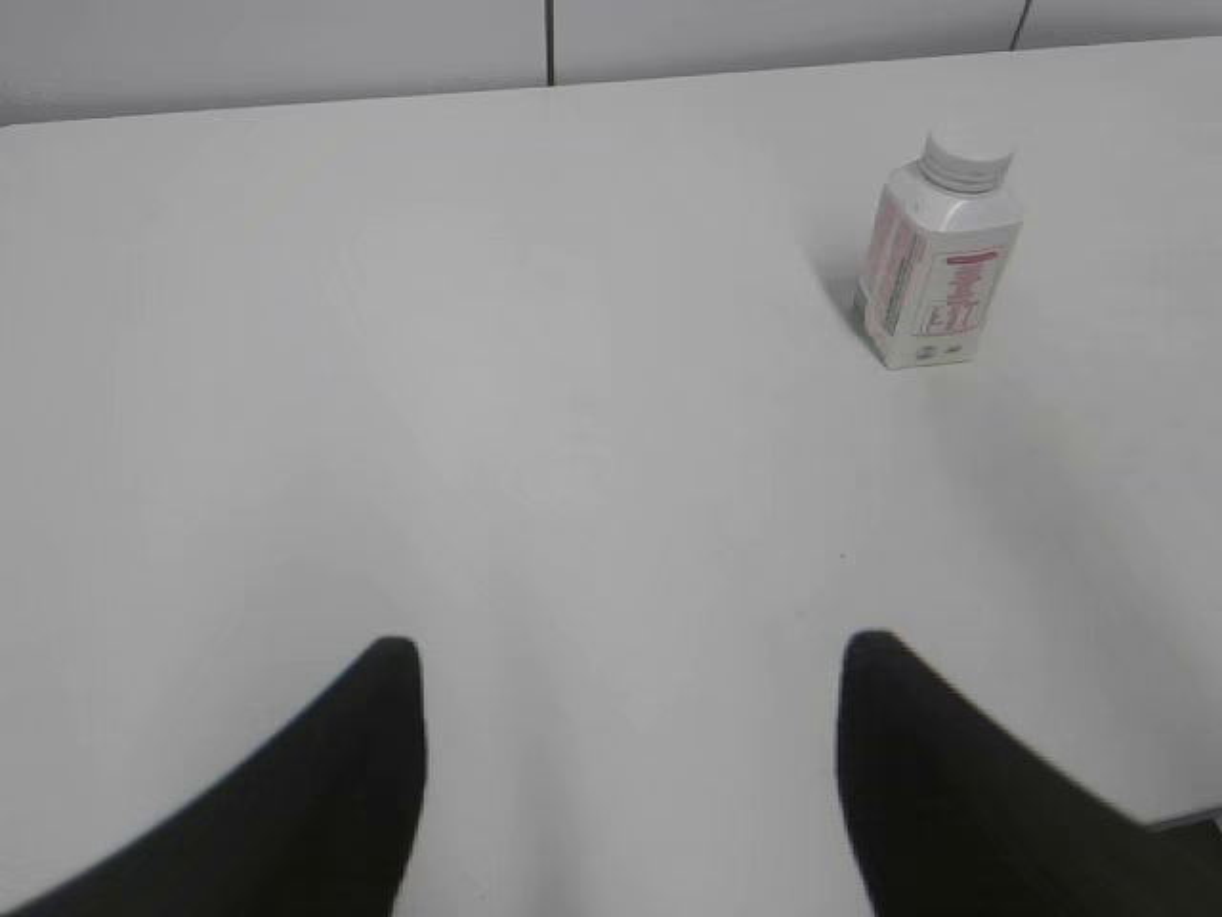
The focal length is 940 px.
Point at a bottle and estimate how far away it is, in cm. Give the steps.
Location: (932, 281)
Endpoints: (873, 230), (999, 278)
Span in the image = √((999 - 873)² + (278 - 230)²) = 135 px
True span ≈ 6.2 cm
Distance = focal length · true span / span in the image = 940 · 6.2 / 135 = 43.2 cm
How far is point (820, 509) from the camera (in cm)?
43.4
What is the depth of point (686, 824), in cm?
34.0
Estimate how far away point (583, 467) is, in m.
0.451
